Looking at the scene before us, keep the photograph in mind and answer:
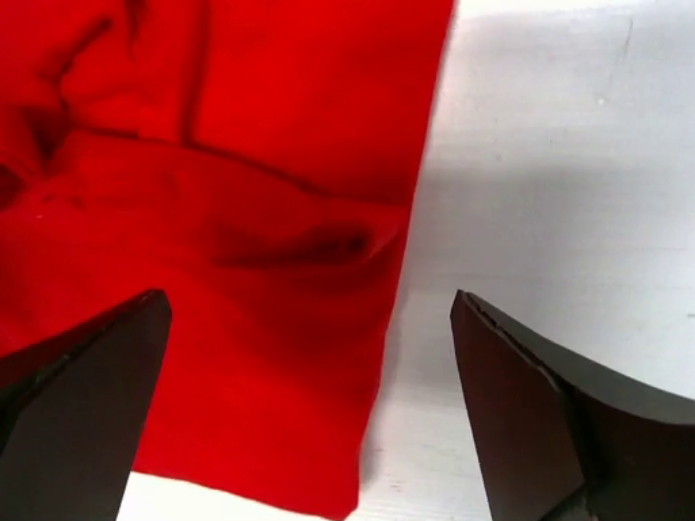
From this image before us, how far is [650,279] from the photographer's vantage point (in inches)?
6.88

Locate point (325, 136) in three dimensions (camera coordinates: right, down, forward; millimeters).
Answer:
(-7, -42, 175)

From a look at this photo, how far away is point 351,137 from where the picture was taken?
6.82 inches

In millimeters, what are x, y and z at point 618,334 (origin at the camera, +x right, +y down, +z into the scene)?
(93, 26, 185)

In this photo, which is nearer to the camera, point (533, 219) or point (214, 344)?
point (533, 219)

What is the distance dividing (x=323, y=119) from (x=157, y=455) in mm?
181

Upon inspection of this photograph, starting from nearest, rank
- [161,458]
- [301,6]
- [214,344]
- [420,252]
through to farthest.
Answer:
[301,6], [420,252], [214,344], [161,458]

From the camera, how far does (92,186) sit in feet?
0.639

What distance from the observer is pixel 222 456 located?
9.63 inches

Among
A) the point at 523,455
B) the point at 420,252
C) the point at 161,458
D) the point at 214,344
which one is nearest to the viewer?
the point at 523,455

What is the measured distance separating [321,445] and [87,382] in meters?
0.146

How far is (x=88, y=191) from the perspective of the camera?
0.196 m

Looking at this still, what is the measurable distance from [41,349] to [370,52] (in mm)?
121

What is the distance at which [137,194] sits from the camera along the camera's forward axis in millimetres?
195

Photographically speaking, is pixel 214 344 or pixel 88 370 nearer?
pixel 88 370

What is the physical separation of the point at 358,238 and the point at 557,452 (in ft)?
0.366

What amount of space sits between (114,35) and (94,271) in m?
0.097

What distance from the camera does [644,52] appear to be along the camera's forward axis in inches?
5.84

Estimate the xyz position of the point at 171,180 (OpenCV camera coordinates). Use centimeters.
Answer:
(-6.5, -2.9, 19.2)

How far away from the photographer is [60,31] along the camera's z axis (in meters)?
0.179

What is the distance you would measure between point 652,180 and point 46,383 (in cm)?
16.7

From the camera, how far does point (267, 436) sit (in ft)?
0.771
